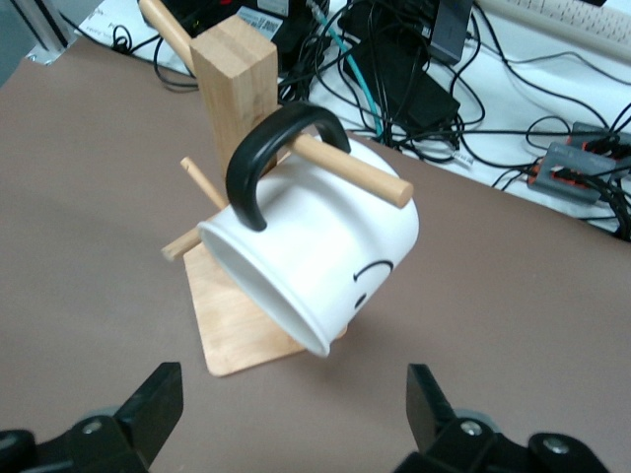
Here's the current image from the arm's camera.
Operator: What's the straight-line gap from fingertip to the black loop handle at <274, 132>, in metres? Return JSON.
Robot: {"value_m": 0.106}
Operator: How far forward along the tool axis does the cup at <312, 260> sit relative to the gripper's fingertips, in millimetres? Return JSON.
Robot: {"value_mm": 11}
